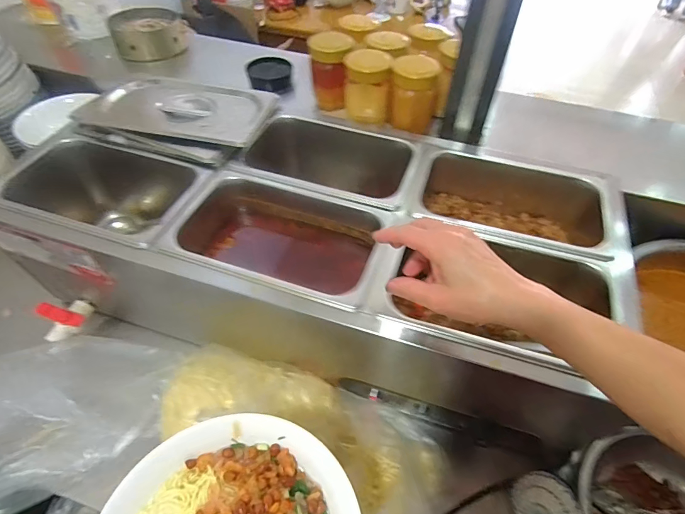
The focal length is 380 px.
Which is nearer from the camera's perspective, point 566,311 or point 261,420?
point 566,311

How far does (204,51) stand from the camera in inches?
33.08

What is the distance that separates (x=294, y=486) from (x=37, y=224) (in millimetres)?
446

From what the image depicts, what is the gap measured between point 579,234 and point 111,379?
2.333ft

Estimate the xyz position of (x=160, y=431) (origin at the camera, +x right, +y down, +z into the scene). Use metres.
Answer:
(-0.250, 0.241, 0.534)

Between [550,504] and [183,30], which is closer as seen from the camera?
[550,504]

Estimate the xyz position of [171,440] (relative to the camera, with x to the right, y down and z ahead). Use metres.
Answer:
(-0.142, 0.154, 0.324)

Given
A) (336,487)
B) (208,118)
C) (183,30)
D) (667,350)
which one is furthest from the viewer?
(183,30)

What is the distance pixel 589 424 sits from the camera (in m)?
0.48

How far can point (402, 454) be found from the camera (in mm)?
433

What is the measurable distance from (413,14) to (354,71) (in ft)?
3.81

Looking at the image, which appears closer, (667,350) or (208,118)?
(667,350)

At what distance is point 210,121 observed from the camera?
0.60 metres

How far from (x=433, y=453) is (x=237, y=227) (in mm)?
413

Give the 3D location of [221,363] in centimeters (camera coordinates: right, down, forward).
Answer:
(-16.8, 15.1, 54.2)

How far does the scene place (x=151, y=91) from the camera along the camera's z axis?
629mm

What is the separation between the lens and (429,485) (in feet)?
1.52

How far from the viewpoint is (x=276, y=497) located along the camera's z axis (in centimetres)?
30.2

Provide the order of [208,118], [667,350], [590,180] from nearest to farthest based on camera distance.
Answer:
1. [667,350]
2. [590,180]
3. [208,118]

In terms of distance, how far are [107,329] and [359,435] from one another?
484mm

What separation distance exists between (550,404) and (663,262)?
35.7 cm

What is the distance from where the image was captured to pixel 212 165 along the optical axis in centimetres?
56.2

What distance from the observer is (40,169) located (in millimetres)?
563
